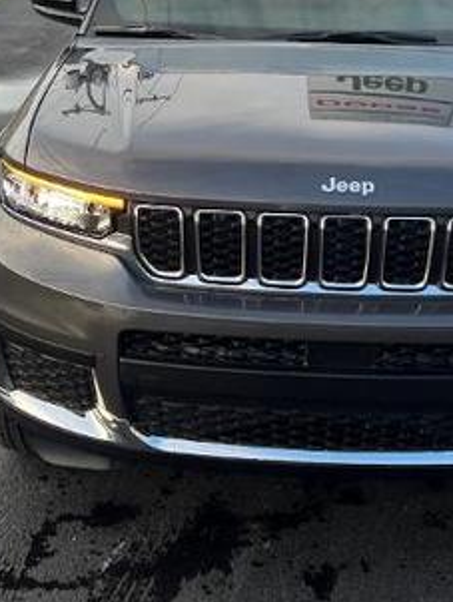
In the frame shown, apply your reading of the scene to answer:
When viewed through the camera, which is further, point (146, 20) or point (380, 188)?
point (146, 20)

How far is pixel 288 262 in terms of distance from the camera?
245cm

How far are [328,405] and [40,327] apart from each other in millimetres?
710

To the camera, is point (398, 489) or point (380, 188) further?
point (398, 489)

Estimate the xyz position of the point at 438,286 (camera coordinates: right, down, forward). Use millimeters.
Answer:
(492, -36, 2449)

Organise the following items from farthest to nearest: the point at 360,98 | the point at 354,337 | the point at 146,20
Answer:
1. the point at 146,20
2. the point at 360,98
3. the point at 354,337

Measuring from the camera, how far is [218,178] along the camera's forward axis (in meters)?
2.47

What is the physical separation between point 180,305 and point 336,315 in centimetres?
36

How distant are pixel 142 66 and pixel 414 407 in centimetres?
141

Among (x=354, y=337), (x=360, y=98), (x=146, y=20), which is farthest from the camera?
(x=146, y=20)

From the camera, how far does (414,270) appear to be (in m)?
2.45

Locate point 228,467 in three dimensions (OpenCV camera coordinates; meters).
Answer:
(0.01, 0.39, 2.58)

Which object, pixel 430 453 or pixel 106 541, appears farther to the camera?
pixel 106 541

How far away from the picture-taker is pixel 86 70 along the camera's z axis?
324cm

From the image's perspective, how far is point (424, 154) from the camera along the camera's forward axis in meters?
2.54

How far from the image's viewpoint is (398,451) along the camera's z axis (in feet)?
8.30

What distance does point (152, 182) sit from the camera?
2485 millimetres

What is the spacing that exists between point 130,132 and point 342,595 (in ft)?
4.30

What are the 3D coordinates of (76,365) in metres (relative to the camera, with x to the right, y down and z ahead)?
(-0.36, 0.15, 2.55)

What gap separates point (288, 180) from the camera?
8.05ft

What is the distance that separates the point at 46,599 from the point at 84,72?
5.01 ft

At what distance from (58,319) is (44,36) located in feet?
33.1

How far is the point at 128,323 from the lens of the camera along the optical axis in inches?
96.3
